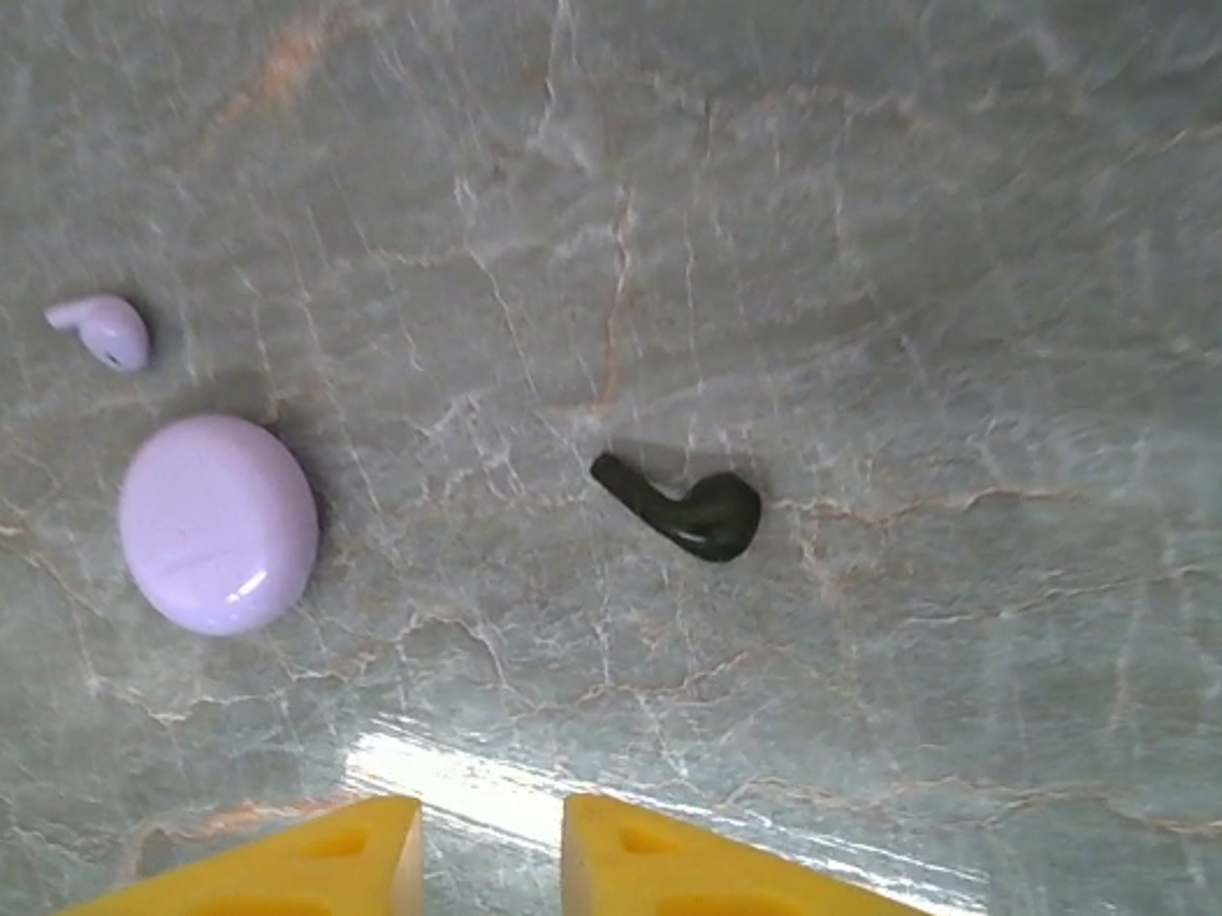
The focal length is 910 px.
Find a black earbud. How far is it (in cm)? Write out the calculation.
Location: (715, 518)
Endpoints: (598, 457), (754, 535)
Apparent size = sqrt((754 - 598)**2 + (535 - 457)**2) = 174 px
Physical size ~ 3.3 cm
Depth = focal length * physical size / apparent size = 910 * 3.3 / 174 = 17.3 cm
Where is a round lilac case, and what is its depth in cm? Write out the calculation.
Location: (219, 529)
Endpoints: (217, 416), (217, 634)
Apparent size = 634 - 416 = 218 px
Physical size ~ 4.8 cm
Depth = focal length * physical size / apparent size = 910 * 4.8 / 218 = 20.0 cm
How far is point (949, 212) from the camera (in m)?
0.147
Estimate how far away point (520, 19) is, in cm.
17.3
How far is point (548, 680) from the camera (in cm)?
18.8
